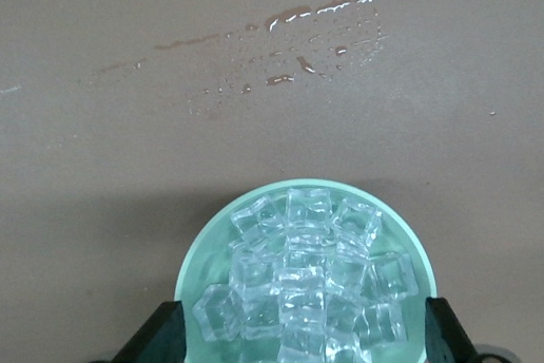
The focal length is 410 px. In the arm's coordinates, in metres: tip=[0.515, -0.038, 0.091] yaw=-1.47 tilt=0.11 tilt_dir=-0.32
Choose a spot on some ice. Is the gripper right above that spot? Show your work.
Ice: at (305, 294)
Spot straight below the gripper: (306, 267)
Offset right in the picture ≈ -0.001 m
Offset up in the picture ≈ -0.015 m
Picture right, in the arm's axes = (cos(yaw), sin(yaw)) = (cos(-1.47), sin(-1.47)) = (0.101, -0.995)
Picture up, in the arm's axes = (-sin(yaw), cos(yaw)) = (0.995, 0.101)
Move = offset right × picture right + offset up × picture up = -0.001 × (0.101, -0.995) + (-0.015) × (0.995, 0.101) = (-0.015, -0.001) m
Target = tip + move = (0.515, -0.038) + (-0.015, -0.001) = (0.500, -0.039) m
Length of the move = √((-0.015)² + (-0.001)²) = 0.015 m
Lined up (within 0.02 m)? 0.015 < 0.02, so yes
